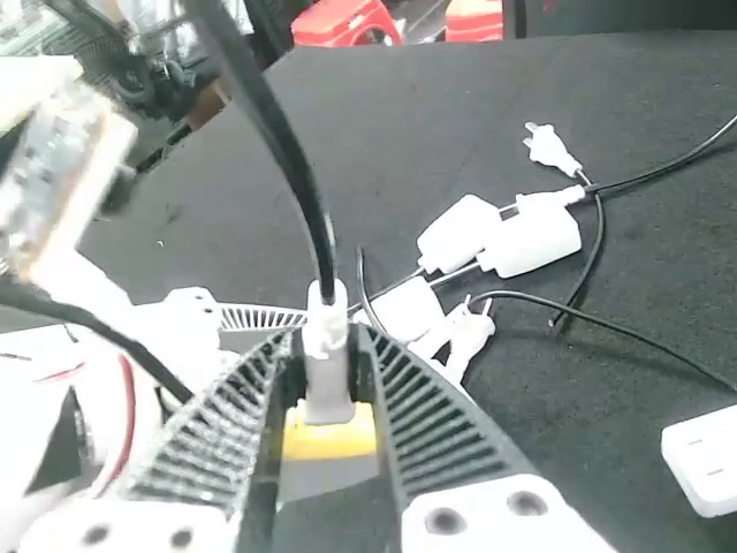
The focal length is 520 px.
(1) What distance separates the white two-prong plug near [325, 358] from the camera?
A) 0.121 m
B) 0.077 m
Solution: A
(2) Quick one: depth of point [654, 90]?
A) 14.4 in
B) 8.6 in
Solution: A
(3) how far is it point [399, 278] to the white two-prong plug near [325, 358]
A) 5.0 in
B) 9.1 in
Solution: B
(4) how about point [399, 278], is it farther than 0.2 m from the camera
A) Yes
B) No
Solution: A
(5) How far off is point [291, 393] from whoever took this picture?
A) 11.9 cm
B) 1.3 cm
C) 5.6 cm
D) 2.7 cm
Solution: A
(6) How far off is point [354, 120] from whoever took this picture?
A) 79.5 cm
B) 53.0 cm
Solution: B
